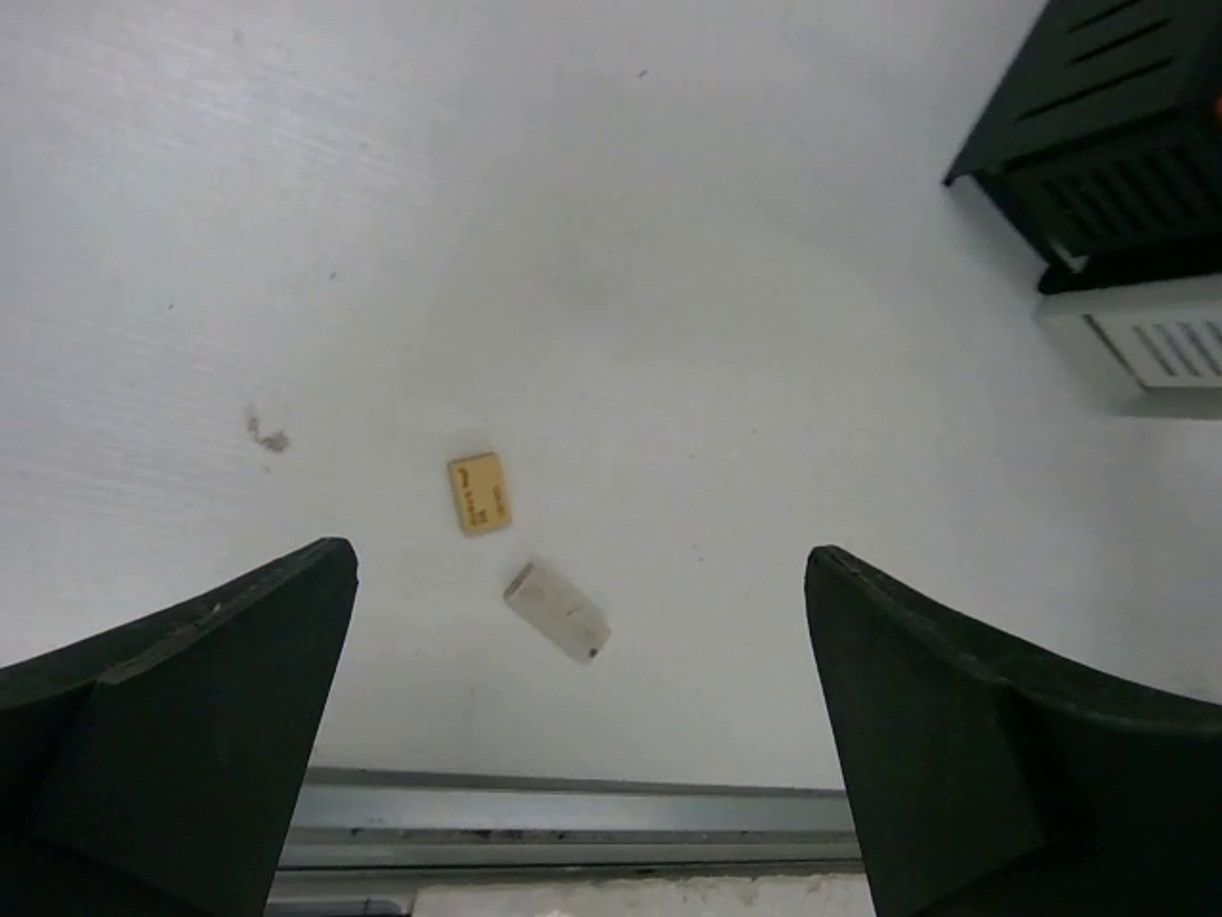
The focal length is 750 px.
camera range to the beige eraser @ <478, 478> (cm): 32.9
object length the beige eraser @ <478, 478> (cm): 3.2
the beige eraser @ <478, 478> grip opening (cm): 2.3
